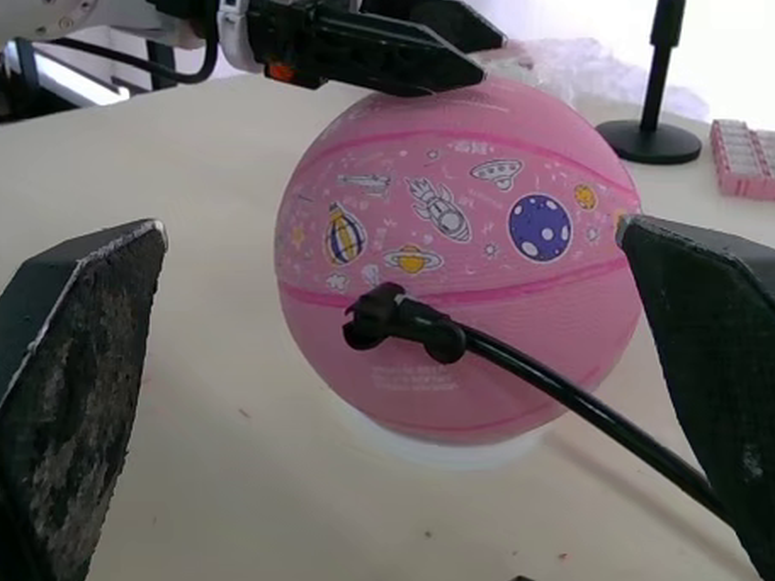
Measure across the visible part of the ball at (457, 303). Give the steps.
Real size ≈ 14.9 cm
Opposite edges: (454, 93), (460, 444)
Size in the image = √((460 - 454)² + (444 - 93)²) = 351 px
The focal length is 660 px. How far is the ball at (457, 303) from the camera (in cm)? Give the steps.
Depth = focal length · real size / size in the image = 660 · 14.9 / 351 = 28.0 cm
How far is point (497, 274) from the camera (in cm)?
25.0
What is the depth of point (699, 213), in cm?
52.9
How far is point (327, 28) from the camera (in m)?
0.268
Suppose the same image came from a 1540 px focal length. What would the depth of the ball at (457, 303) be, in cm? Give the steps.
Depth = focal length · real size / size in the image = 1540 · 14.9 / 351 = 65.4 cm
